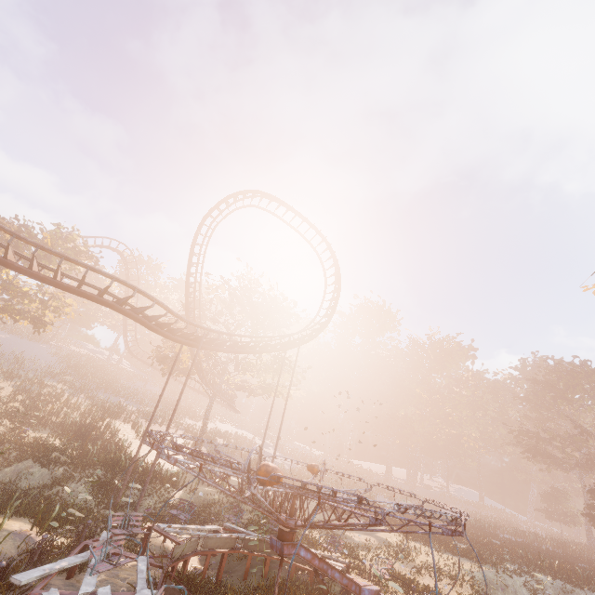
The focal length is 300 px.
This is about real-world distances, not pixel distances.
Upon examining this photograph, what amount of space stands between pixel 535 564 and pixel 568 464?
98.4 ft

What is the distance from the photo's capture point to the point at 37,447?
17.2m

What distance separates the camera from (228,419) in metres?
59.1

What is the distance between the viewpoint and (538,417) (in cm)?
5572

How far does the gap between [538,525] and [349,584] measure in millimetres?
76729

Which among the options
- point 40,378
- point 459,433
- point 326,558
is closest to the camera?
point 326,558

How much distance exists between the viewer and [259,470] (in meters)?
6.40

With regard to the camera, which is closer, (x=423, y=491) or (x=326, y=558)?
(x=326, y=558)

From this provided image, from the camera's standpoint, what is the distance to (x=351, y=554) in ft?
52.5

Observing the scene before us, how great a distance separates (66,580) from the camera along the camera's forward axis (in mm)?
8531

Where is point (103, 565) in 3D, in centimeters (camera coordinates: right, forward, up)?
(-436, 670, -604)

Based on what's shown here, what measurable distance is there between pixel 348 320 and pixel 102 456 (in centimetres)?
6140

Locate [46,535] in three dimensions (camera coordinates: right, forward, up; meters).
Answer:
(-7.28, 8.65, -6.93)

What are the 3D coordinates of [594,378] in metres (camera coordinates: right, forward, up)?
(46.93, 47.00, -12.85)

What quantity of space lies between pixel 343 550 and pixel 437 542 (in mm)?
10794

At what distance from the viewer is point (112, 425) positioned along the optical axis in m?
27.3

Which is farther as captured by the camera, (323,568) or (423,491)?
(423,491)

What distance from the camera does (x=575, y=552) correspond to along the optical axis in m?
34.8

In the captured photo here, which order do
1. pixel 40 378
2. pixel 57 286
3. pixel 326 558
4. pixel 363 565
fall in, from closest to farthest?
pixel 57 286 < pixel 326 558 < pixel 363 565 < pixel 40 378

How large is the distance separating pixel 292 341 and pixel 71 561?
1719cm

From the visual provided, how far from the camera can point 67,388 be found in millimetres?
35312

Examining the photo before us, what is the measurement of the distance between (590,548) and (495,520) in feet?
41.7

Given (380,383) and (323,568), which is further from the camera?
(380,383)
